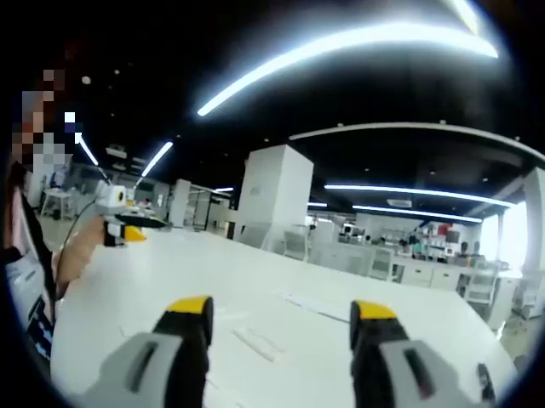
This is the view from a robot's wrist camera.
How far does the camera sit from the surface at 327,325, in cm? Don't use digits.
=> thirty-four centimetres
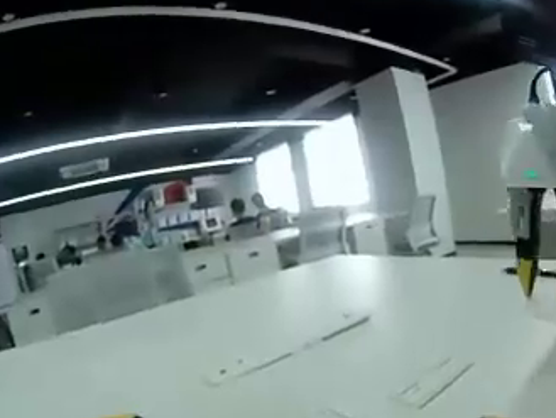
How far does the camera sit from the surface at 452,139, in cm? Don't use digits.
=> four hundred forty-seven centimetres
